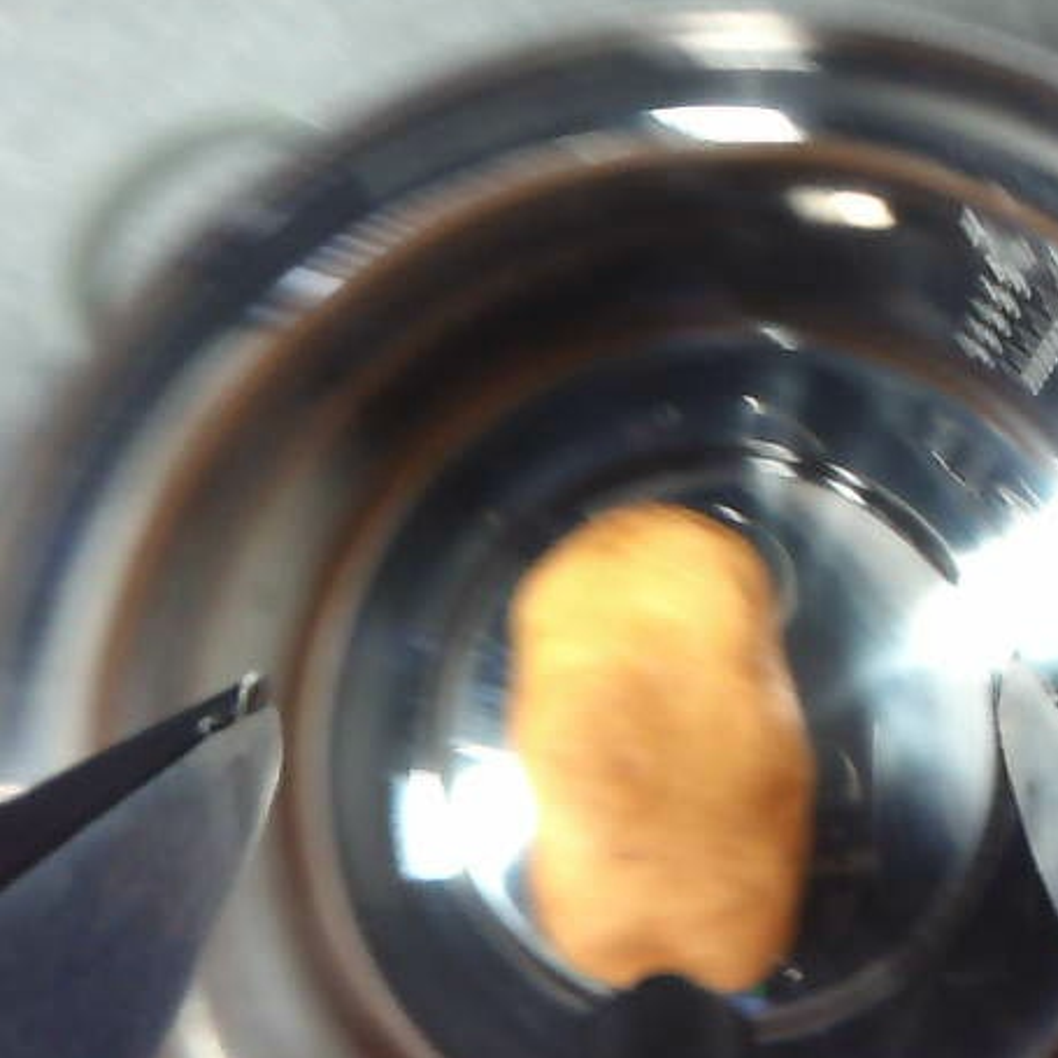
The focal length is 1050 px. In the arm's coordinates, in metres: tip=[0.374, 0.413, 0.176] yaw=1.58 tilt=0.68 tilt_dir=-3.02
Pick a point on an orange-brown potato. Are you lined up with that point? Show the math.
Orange-brown potato: at (659, 733)
Spot straight below the gripper: (673, 742)
Error right in the picture ≈ -0.002 m
Error up in the picture ≈ 0.002 m
Picture right, in the arm's axes = (cos(yaw), sin(yaw)) = (cos(1.58), sin(1.58)) = (-0.009, 1.000)
Picture up, in the arm's axes = (-sin(yaw), cos(yaw)) = (-1.000, -0.009)
Move = error right * picture right + error up * picture up = -0.002 * (-0.009, 1.000) + 0.002 * (-1.000, -0.009) = (-0.002, -0.002) m
New position = tip + move = (0.374, 0.413) + (-0.002, -0.002) = (0.372, 0.411) m
Length of the move = sqrt((-0.002)^2 + (-0.002)^2) = 0.003 m
Lined up (within 0.02 m)? 0.003 < 0.02, so yes
